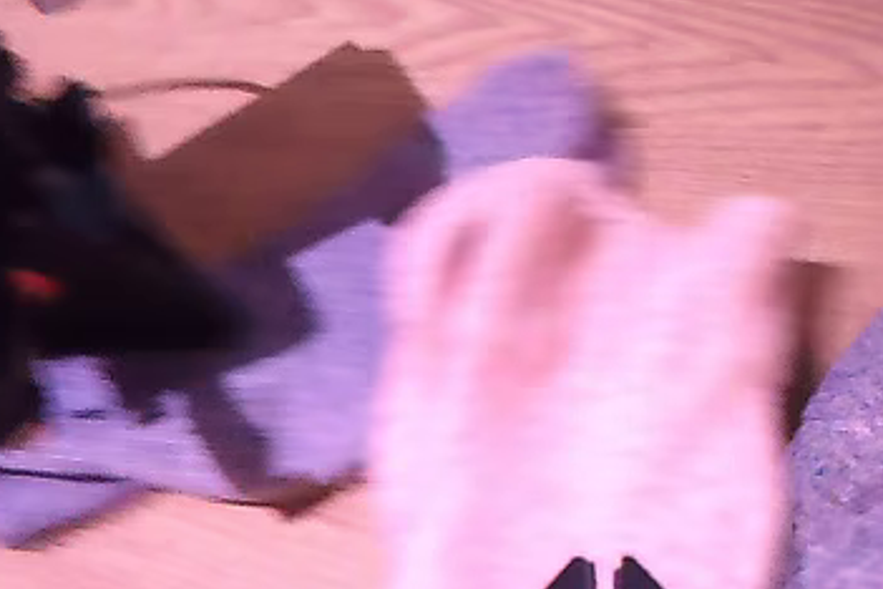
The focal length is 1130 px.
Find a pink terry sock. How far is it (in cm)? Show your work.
Position in the image: (569, 398)
Opposite edges: (390, 549), (775, 561)
Apparent span = √((775 - 390)² + (561 - 549)²) = 385 px
Real span ≈ 10.6 cm
Distance from the camera = focal length × real span / apparent span = 1130 × 10.6 / 385 = 31.1 cm
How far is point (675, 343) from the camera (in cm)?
31.1
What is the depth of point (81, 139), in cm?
31.4
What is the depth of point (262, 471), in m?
0.333
